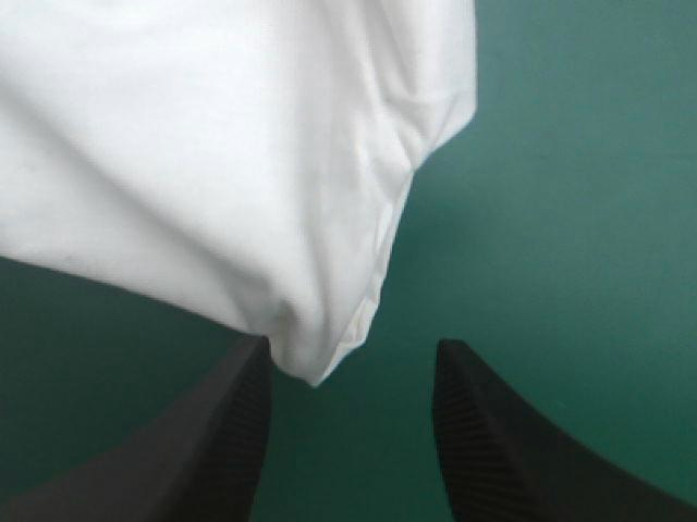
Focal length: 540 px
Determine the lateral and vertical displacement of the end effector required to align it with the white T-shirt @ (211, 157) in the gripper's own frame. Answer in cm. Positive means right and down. [-3.9, -4.0]
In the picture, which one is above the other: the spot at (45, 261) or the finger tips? the spot at (45, 261)
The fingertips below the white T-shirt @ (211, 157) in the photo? yes
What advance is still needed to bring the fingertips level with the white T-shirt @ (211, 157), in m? 0.046
